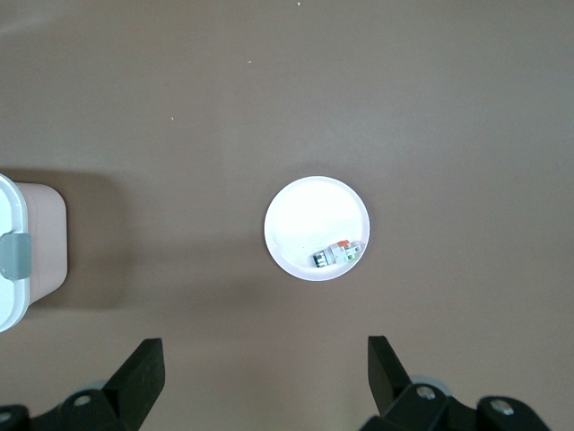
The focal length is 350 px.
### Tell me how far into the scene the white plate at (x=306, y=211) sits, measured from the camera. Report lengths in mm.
617 mm

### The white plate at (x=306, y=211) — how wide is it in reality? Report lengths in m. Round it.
0.19 m

